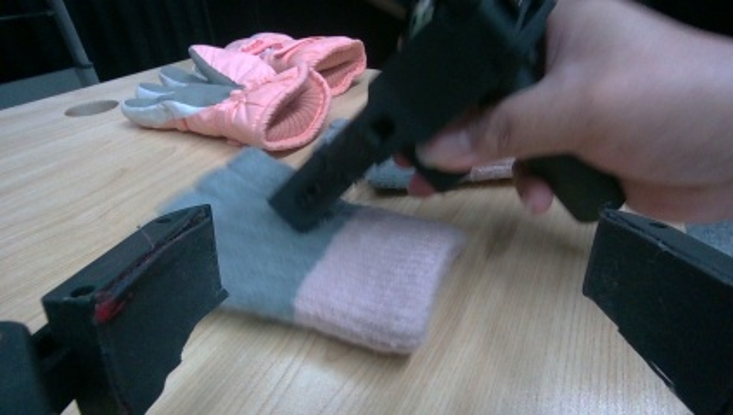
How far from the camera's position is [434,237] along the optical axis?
0.577 ft

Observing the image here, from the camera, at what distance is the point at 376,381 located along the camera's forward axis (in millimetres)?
138

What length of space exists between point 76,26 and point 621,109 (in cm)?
147.5

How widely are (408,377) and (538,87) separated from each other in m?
0.12

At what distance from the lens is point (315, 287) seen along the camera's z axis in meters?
0.16

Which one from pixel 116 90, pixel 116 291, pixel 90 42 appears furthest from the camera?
pixel 90 42

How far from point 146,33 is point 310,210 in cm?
133.3

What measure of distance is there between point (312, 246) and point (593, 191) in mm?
125

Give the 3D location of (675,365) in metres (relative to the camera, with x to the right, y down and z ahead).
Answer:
(0.057, 0.029, 0.069)

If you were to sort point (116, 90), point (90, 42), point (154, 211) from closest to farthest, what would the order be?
point (154, 211), point (116, 90), point (90, 42)

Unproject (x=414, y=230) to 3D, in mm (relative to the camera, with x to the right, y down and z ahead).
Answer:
(23, 11, 180)

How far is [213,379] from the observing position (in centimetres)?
14.0

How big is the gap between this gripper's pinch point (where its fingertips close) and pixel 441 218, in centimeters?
11.2

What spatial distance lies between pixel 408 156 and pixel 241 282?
92 mm

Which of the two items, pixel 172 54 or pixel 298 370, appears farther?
pixel 172 54

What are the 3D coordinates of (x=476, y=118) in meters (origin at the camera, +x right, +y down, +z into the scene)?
(0.041, -0.034, 0.140)

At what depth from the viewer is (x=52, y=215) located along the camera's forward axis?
0.23m

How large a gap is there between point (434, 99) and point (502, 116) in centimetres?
3.0

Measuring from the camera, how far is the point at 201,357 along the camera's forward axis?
0.485 ft

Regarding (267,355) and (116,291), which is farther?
(267,355)

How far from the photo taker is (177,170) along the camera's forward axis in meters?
0.28

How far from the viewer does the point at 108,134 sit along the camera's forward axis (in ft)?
1.10

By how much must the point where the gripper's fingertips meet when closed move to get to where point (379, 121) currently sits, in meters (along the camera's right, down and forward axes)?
(-0.005, -0.037, 0.017)

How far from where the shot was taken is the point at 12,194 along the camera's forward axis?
0.25 m

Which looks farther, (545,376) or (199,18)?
(199,18)

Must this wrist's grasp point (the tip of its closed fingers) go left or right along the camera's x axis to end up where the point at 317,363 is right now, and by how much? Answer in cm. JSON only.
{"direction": "left", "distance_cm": 2.9}

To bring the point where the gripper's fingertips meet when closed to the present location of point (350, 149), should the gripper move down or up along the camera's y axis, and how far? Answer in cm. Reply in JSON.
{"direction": "up", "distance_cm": 2.9}
